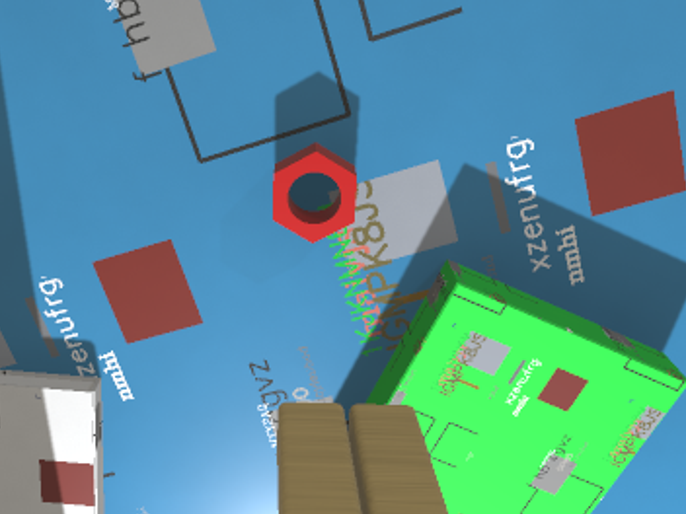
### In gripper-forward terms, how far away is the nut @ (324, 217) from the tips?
176 millimeters.

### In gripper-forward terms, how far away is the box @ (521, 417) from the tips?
155 millimeters.

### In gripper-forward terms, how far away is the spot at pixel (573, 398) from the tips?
154 millimeters.

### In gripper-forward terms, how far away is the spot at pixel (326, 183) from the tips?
187 millimeters.

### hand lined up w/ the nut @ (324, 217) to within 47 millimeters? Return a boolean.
True

